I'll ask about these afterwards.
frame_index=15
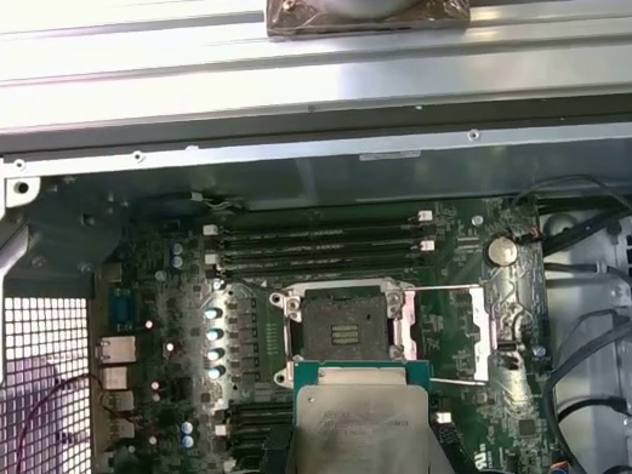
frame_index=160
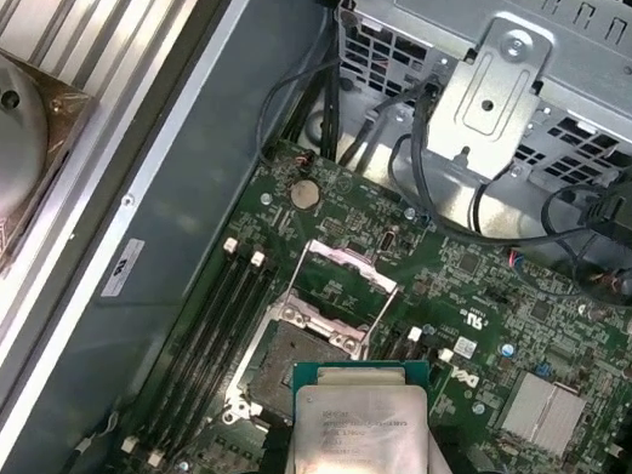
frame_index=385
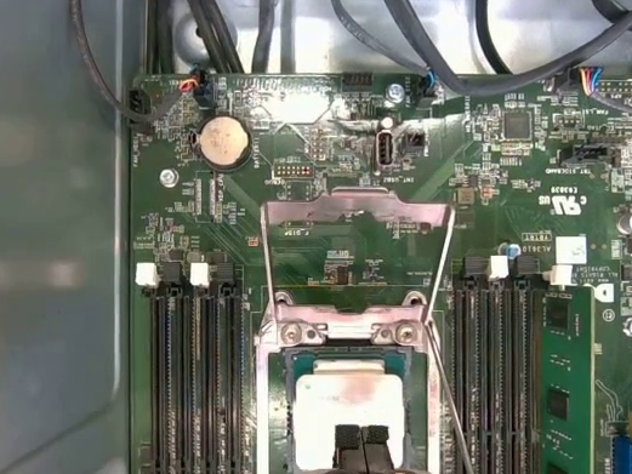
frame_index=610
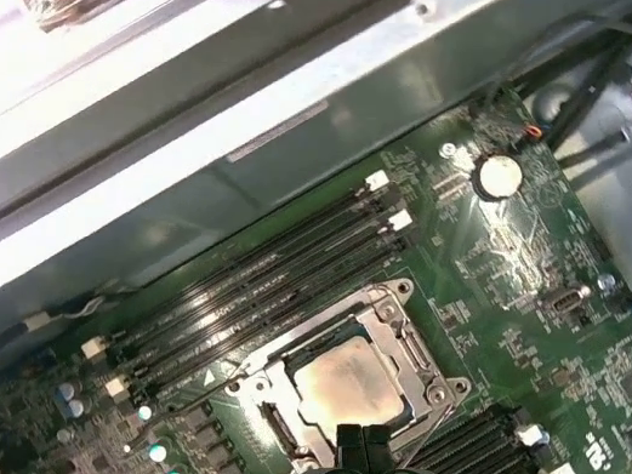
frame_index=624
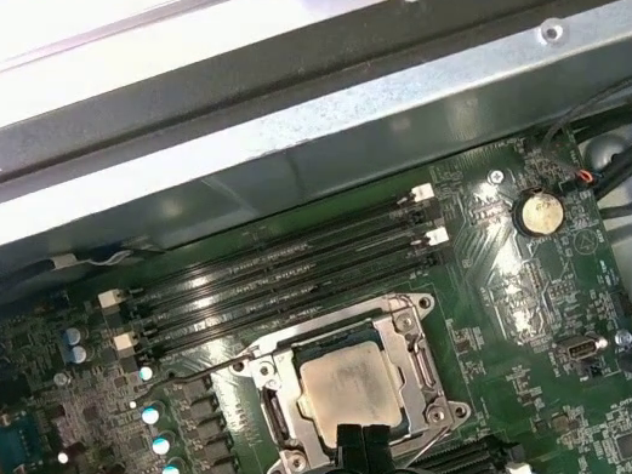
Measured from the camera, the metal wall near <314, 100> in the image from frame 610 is 8.4cm away.
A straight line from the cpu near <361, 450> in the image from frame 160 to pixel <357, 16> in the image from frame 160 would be 22.8cm long.
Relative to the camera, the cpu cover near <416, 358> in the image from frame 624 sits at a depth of 22.1cm.
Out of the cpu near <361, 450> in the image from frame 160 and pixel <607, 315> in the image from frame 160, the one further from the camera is pixel <607, 315> in the image from frame 160.
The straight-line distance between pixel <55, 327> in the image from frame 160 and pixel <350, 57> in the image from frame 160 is 24.1cm.
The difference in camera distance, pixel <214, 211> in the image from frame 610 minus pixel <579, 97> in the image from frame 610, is -6.8cm.
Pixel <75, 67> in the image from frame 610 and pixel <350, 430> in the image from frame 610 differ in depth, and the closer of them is pixel <350, 430> in the image from frame 610.
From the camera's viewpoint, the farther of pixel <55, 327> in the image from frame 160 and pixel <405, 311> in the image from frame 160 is pixel <405, 311> in the image from frame 160.
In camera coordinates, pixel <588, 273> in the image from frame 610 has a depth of 22.9cm.
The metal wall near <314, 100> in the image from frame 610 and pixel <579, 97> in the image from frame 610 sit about 21.1cm from each other.
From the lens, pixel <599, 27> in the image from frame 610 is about 23.7cm away.
